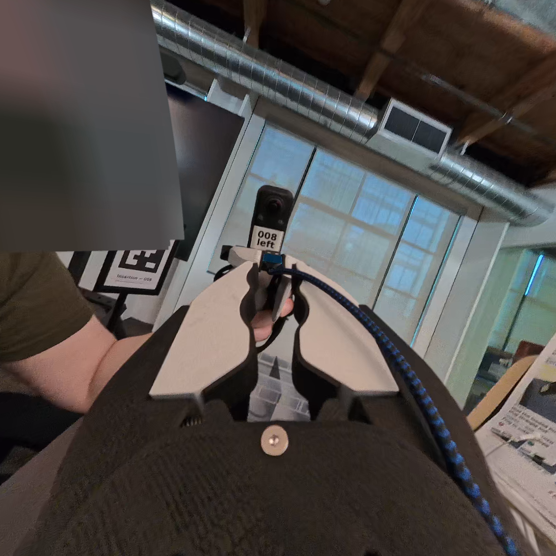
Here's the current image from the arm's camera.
Question: What is the depth value of the spot at (x=109, y=303)?
Answer: 1.48 meters.

Question: does the camera sit more than 0.6 meters from the spot at (x=495, y=5)
True or false?
Answer: True.

Question: Who's farther from the camera here, the spot at (x=383, y=402) or the spot at (x=345, y=125)?
Answer: The spot at (x=345, y=125).

